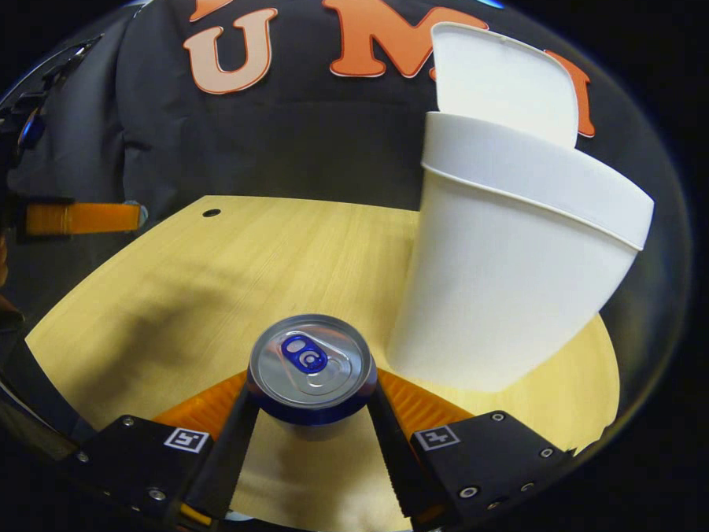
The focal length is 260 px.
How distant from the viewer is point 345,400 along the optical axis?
101 mm

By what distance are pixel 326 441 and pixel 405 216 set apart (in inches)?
23.01

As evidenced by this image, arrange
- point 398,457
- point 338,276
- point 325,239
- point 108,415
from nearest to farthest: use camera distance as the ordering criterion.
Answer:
1. point 398,457
2. point 108,415
3. point 338,276
4. point 325,239

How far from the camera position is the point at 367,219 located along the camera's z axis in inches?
24.39

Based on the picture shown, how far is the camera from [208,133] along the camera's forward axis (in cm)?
56.5

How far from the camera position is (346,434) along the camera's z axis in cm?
21.0

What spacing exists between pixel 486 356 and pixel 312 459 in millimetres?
212

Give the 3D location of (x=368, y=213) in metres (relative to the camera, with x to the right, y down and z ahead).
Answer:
(0.039, -0.150, 0.645)

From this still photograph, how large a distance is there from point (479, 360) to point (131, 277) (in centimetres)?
59.7

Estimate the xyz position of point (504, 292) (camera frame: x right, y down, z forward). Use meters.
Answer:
(0.122, 0.021, 0.184)

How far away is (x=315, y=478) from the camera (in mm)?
163

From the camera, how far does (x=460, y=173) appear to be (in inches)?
5.85

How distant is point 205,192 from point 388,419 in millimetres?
869

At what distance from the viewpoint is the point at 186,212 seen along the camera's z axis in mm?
634

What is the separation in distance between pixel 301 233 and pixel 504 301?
0.442 meters

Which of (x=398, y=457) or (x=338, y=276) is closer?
(x=398, y=457)

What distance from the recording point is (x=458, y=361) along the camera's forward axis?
248 millimetres

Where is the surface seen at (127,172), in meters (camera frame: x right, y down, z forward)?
(-0.693, -0.369, 0.538)

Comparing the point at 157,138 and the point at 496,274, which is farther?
the point at 157,138

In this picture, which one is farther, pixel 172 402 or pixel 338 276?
pixel 338 276

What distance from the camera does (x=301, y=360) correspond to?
0.111 metres

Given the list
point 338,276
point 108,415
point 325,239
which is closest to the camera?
point 108,415

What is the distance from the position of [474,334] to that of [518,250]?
10.4 centimetres
